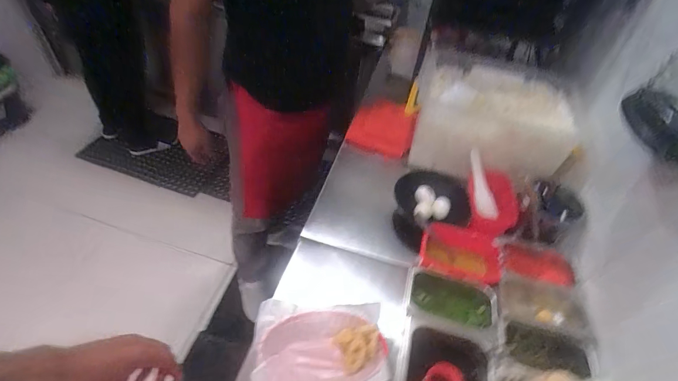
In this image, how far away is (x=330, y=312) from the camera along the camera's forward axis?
67.1 centimetres

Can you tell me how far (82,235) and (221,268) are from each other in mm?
783

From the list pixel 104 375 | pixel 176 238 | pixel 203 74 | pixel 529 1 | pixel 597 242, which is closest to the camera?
pixel 104 375

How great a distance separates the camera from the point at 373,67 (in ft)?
4.783

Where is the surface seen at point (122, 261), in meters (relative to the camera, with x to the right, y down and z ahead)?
(-1.090, 0.359, 1.785)

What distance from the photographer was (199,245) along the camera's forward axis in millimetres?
1723

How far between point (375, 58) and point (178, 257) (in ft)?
4.293

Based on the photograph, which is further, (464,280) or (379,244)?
(379,244)

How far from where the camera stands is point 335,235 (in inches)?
33.21

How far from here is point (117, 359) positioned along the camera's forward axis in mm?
447

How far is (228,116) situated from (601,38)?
0.954m

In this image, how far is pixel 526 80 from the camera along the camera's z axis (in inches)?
39.31

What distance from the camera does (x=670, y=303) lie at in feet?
1.764

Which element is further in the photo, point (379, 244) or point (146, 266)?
point (146, 266)

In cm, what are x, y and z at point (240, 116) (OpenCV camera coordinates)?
(-24.6, -18.5, 88.3)

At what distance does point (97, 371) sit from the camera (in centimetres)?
43.2

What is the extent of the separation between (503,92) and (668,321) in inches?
27.02

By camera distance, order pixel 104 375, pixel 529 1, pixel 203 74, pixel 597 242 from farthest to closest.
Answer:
pixel 529 1 → pixel 203 74 → pixel 597 242 → pixel 104 375

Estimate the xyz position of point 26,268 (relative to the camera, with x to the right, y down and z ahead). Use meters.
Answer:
(-1.606, 0.399, 1.820)

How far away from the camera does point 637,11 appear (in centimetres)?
82.2

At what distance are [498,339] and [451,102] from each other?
21.46 inches

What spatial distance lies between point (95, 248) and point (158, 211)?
1.199 ft

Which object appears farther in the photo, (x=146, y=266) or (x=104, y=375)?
(x=146, y=266)
